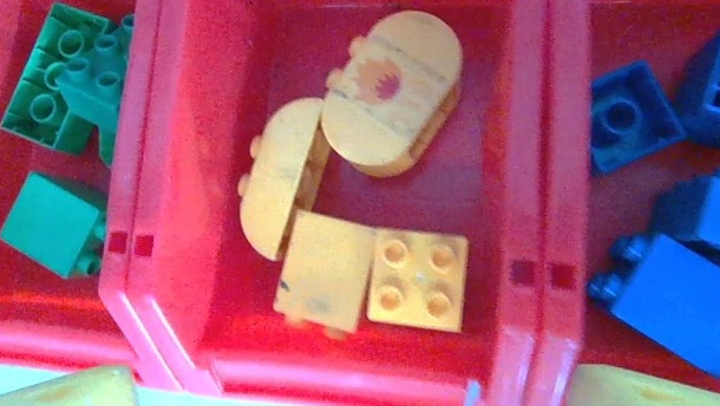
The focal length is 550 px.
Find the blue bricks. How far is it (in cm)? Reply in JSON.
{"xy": [690, 299], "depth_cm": 17.5}
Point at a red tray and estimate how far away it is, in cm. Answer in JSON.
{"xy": [532, 126], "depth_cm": 14.9}
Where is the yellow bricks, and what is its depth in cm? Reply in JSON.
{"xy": [387, 106], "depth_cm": 20.2}
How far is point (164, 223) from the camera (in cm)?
16.8
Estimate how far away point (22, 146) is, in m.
0.260
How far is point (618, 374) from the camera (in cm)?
8.4
